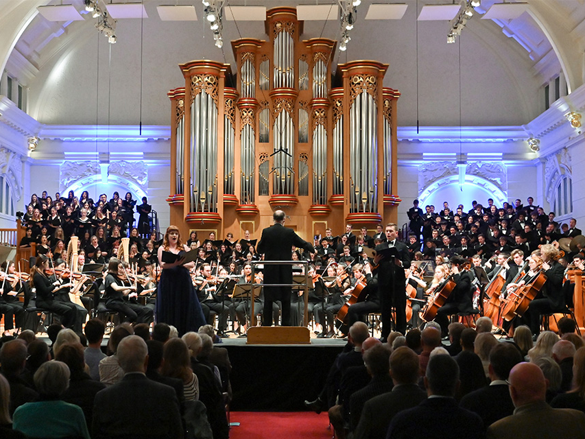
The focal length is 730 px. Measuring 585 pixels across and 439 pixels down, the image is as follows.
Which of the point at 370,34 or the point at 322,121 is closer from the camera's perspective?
the point at 322,121

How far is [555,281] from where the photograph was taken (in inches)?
309

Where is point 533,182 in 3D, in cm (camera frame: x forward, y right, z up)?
(1744, 570, 89)

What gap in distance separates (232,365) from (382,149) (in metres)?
8.68

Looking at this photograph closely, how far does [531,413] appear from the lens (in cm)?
265

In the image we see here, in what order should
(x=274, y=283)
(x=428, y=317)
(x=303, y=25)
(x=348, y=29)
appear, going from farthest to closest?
(x=303, y=25) → (x=348, y=29) → (x=428, y=317) → (x=274, y=283)

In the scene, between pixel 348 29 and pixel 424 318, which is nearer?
pixel 424 318

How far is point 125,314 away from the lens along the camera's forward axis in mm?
8696

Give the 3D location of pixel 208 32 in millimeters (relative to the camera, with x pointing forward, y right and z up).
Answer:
(17493, -2015, 4464)

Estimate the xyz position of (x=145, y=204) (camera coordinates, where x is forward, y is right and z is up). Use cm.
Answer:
(1550, -312, 31)

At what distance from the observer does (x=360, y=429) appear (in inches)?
121

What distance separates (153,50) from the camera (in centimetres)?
1771

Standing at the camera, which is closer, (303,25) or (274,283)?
(274,283)

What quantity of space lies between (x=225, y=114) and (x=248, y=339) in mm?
8465

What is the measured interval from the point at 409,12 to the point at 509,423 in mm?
16004

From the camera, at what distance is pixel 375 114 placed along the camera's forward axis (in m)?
14.8

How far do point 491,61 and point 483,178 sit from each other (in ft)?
9.39

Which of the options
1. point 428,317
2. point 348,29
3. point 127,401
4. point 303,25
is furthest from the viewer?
point 303,25

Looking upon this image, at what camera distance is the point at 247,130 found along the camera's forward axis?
1475 cm

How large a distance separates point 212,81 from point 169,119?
3.28 metres

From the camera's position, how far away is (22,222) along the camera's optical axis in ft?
45.9

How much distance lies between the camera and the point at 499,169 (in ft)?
57.5

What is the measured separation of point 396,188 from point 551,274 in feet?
24.0
